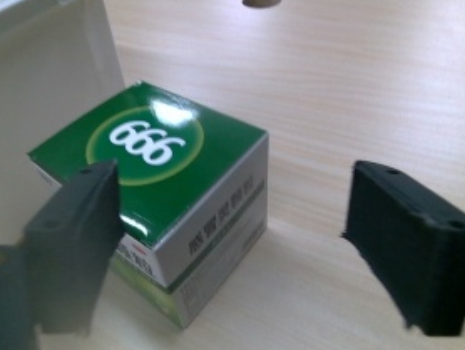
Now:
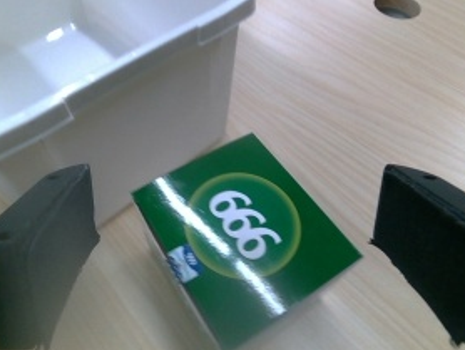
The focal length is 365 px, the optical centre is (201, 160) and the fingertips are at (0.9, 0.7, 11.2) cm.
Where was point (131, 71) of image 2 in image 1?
out of view
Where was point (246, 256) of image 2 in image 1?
[153, 164]
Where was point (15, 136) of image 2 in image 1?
out of view
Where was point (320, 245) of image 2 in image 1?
[225, 135]
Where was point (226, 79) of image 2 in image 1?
[106, 43]
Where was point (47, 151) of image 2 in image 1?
out of view
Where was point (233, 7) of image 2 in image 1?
out of view
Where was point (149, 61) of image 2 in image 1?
[11, 19]
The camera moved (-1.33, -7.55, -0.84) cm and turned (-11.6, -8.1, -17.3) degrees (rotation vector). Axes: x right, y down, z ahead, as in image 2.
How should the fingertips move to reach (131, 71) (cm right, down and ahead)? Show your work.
Same point in image 1: out of view, so can't triangulate
Depth ≈ 16.7 cm
Right of the camera = (x - centre x) × depth / focal length = (131 - 201) × 16.7 / 365 = -3.2 cm
Down from the camera = (y - centre y) × depth / focal length = (71 - 160) × 16.7 / 365 = -4.1 cm
From the fingertips = (right, down, depth) - fingertips = (-3.2, -4.1, 16.7) - (0.9, 0.7, 11.2) = (-4.1, -4.8, 5.5) cm
Would closing now pinch that exact spot? no
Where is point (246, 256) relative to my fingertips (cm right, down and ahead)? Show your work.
Same point in image 1: (153, 164)
Lens distortion: small
Corrected for the turn = (153, 164) rotated by (11.6, 8.1, 17.3) degrees = (216, 84)
Disparity in y = 84 - 256 = -172 px
Pixels from centre = 84 - 160 = -76 px
Depth = (focal length × move down - pixels from centre × move ahead) / disparity = (365 × (-7.55) - (-76) × (-0.84)) / (-172) = (-2755.75 - 63.84) / (-172) = -2819.59 / (-172) = 16.4 cm
Right of the camera = (x - centre x) × depth / focal length = (246 - 201) × 16.4 / 365 = 2.0 cm
Down from the camera = (y - centre y) × depth / focal length = (256 - 160) × 16.4 / 365 = 4.3 cm
From the fingertips = (right, down, depth) - fingertips = (2.0, 4.3, 16.4) - (0.9, 0.7, 11.2) = (1.1, 3.6, 5.2) cm
Would closing now pinch that exact spot? no
